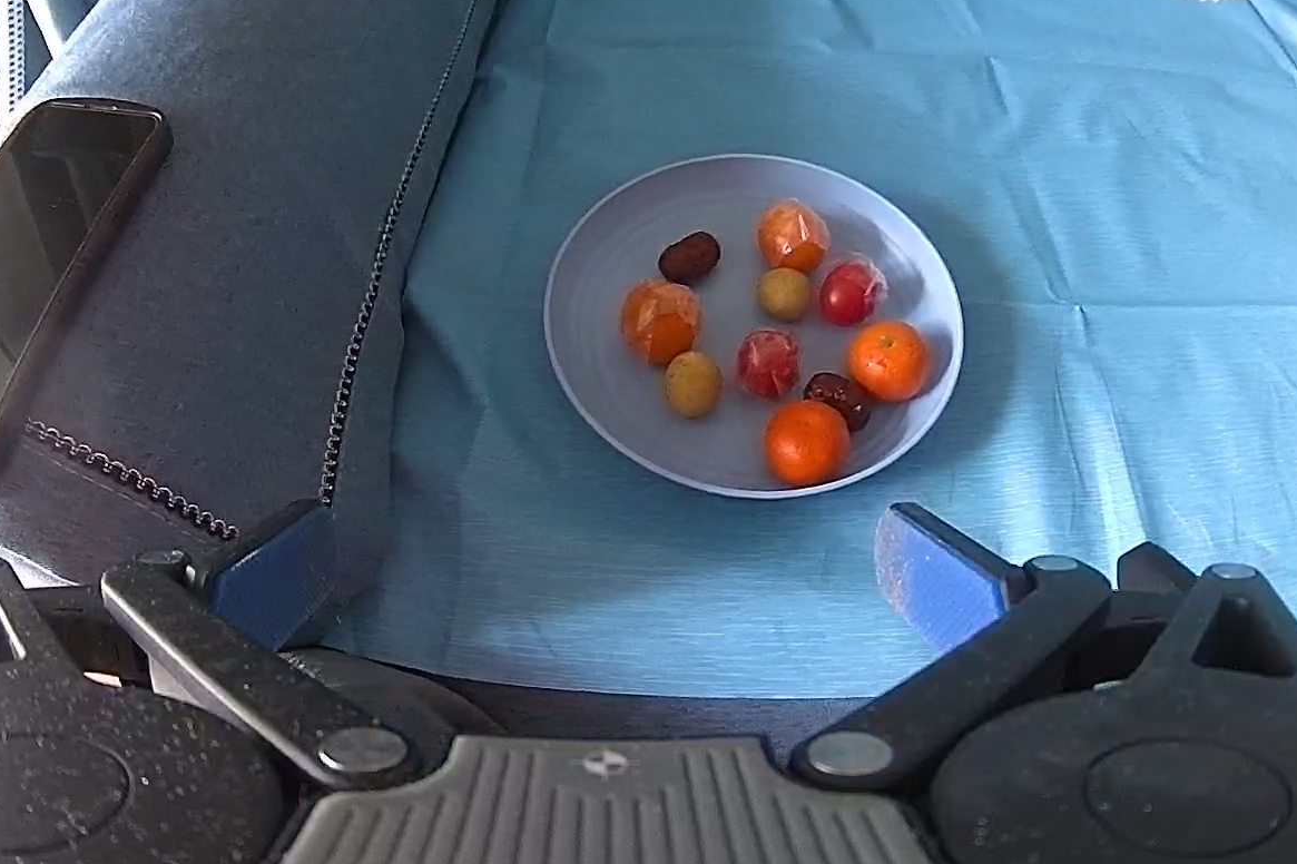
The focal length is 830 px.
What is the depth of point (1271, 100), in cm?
48.4
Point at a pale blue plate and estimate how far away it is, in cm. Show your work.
Position in the image: (613, 245)
Edge pixels: (544, 326), (961, 326)
Size in the image = 961 - 544 = 417 px
True size ≈ 19.8 cm
Distance from the camera = focal length · true size / size in the image = 830 · 19.8 / 417 = 39.4 cm
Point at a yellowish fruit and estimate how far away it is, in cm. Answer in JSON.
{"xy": [694, 381], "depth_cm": 36.4}
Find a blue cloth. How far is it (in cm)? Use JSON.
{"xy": [1207, 231], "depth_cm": 42.2}
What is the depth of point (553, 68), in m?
0.545
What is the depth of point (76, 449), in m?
0.223
